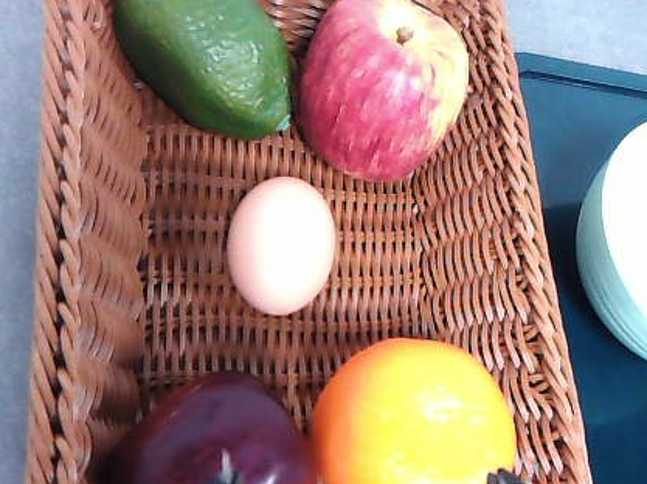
Operator: In terms of the image's left and right, which way does the tan oval egg @ (283, 235) go to reach the red-yellow apple @ (384, 87)?
Robot: right
Operator: Moving the green fruit @ (197, 38) toward the tan oval egg @ (283, 235): up or down, as seen in the picture?
Robot: down
Operator: Is the red-yellow apple @ (384, 87) too wide to fit between gripper fingers opened all the way to 200 mm? Return a boolean.
Robot: false
